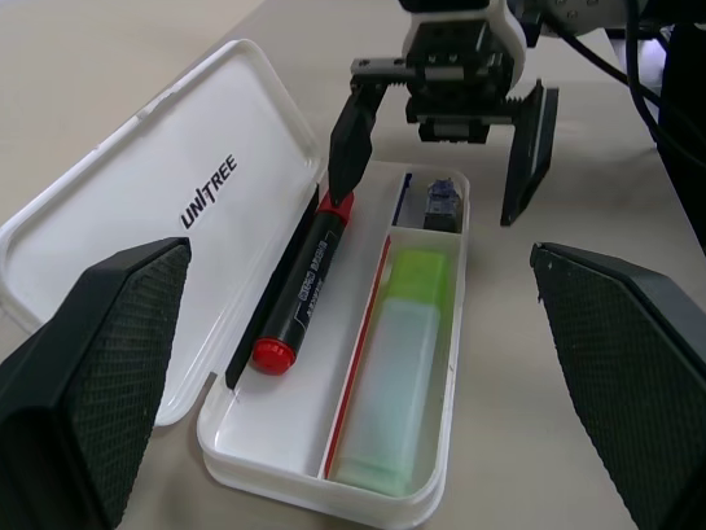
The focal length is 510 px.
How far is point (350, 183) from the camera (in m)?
0.26
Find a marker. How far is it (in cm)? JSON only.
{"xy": [279, 342], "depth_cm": 20.4}
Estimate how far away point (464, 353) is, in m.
0.21
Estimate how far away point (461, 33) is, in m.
0.23
